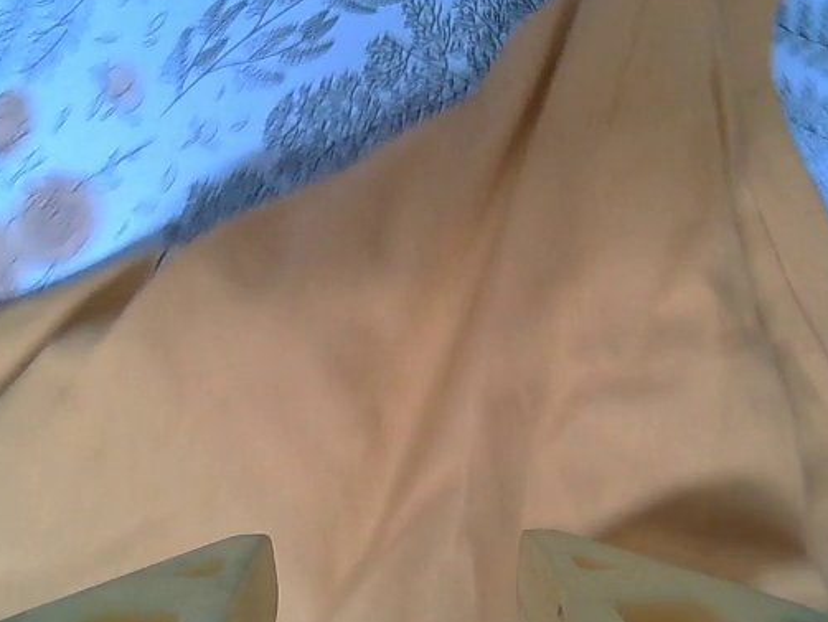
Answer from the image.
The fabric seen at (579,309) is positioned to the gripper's right.
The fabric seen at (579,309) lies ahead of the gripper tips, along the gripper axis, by four inches.
